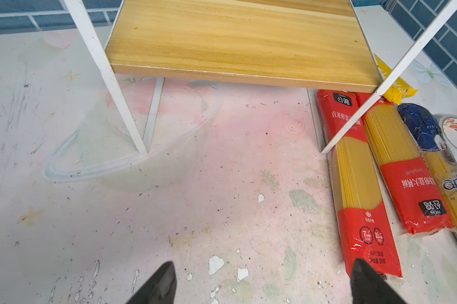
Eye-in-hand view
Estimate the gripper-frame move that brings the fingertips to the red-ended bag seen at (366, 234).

13.5 cm right, then 16.4 cm down, then 15.2 cm forward.

